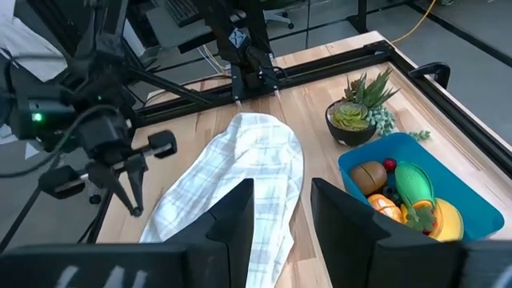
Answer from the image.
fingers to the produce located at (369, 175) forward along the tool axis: 0.272 metres
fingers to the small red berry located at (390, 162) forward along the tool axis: 0.311 metres
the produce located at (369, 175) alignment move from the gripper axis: right by 0.159 metres, down by 0.135 metres
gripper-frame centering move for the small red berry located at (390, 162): right by 0.210 metres, down by 0.130 metres
